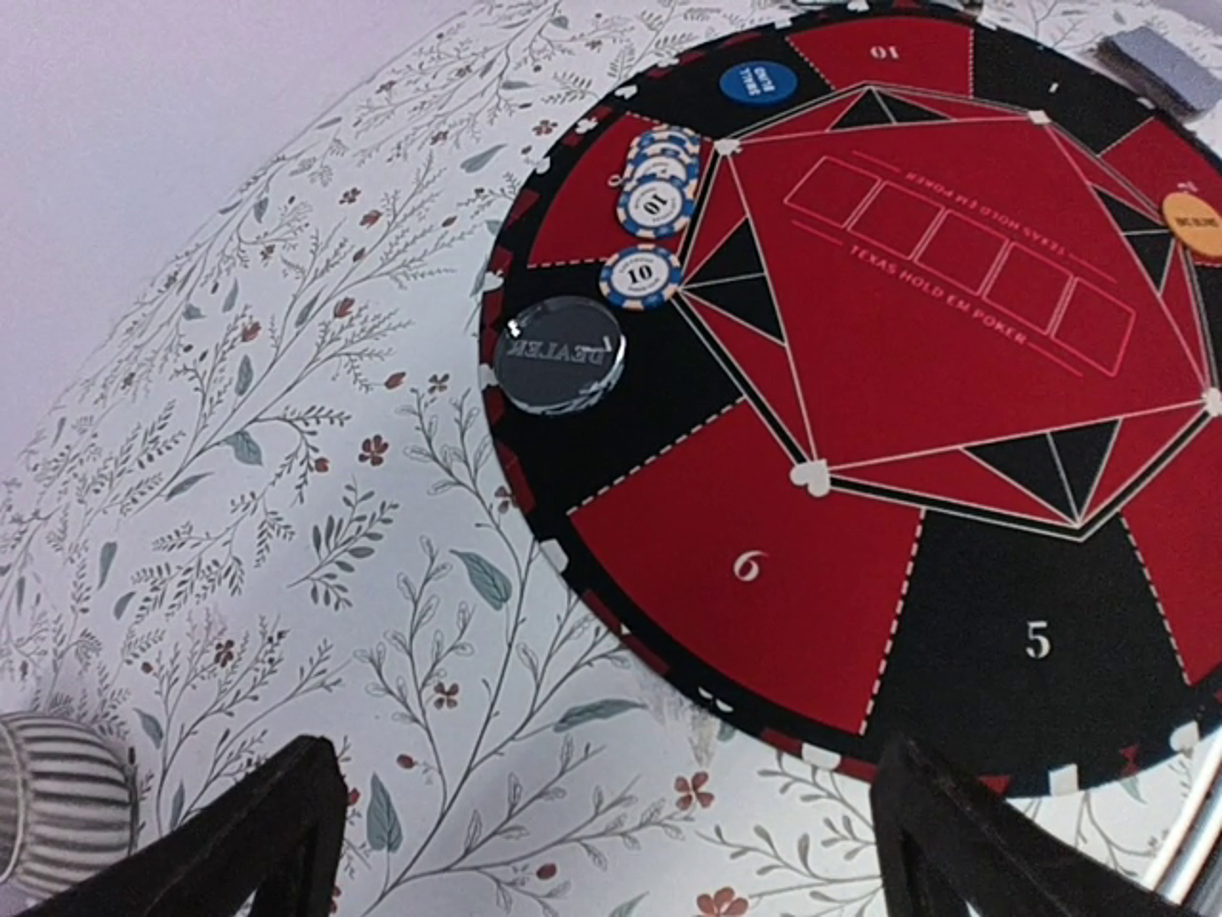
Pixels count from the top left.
**Question:** What camera-frame translation would place the blue disc at 757,81 exactly where the chip at 638,277 is (left/right, up/down, forward/back)?
**Answer:** left: 7.9 centimetres, down: 14.9 centimetres and back: 5.3 centimetres

**Question:** Does the chip come in narrower than 8.6 centimetres?
**Answer:** yes

